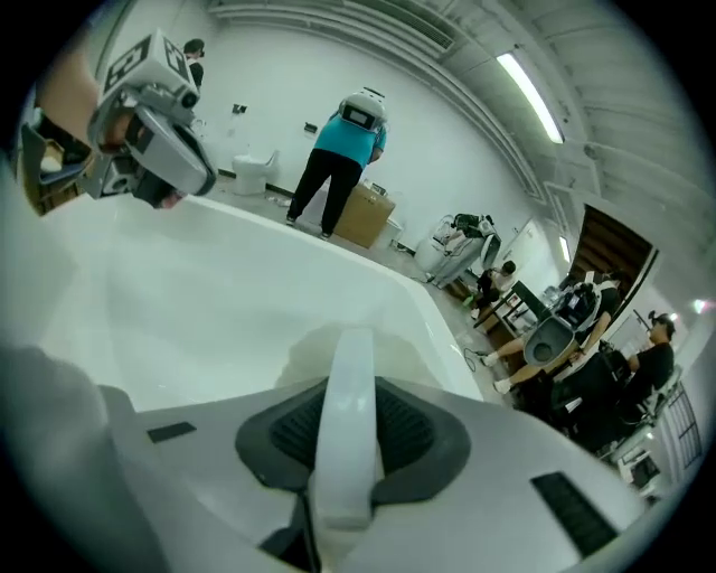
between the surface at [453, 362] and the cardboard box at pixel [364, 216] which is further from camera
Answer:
The farther one is the cardboard box at pixel [364, 216].
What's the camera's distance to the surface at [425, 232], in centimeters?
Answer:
About 263.6 cm from the camera.
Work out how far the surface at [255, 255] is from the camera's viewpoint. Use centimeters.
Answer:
It's roughly 25.0 cm from the lens.
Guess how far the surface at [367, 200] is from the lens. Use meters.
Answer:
1.673 m.
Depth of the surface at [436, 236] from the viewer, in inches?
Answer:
I'd estimate 99.4 in.
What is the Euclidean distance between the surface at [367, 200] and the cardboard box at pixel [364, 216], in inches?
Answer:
They're about 7.0 in apart.
